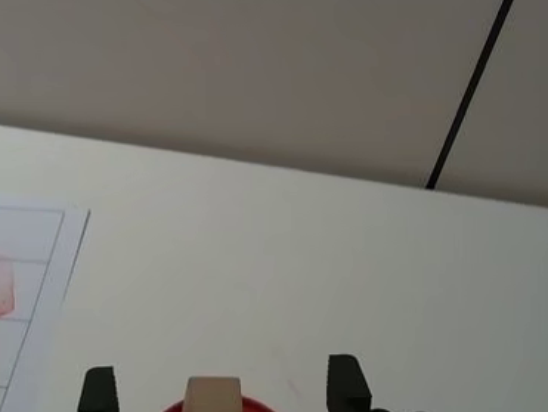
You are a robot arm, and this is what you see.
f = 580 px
depth from camera for the tabletop at (445, 293)
I need it in m. No need to be exact.
0.29
depth from camera for point (423, 356)
I need it in m. No need to be exact.
0.26
depth from camera for point (542, 177)
I need it in m. No need to be exact.
0.33
